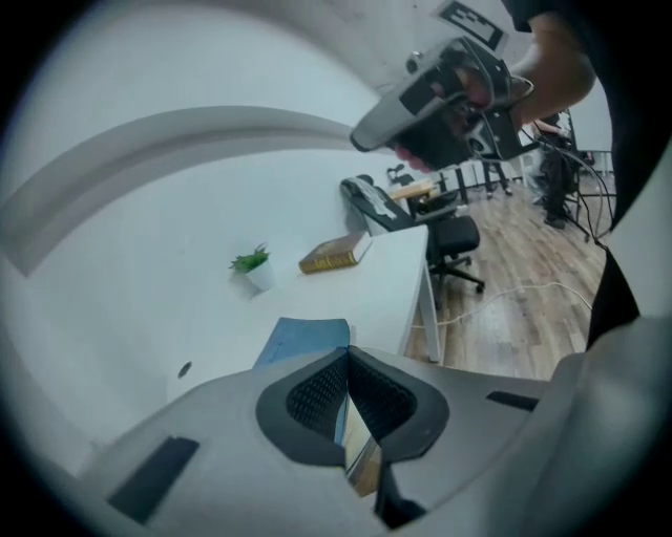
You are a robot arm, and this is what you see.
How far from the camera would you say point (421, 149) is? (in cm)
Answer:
Depth: 10.8 cm.
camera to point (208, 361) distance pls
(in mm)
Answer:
It's roughly 323 mm from the lens.
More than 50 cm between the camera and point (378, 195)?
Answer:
yes
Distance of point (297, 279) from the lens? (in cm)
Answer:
Looks like 55.2 cm.
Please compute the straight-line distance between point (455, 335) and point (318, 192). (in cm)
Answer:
I get 125.8 cm.
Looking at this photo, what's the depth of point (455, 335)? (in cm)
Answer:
Around 81.4 cm.
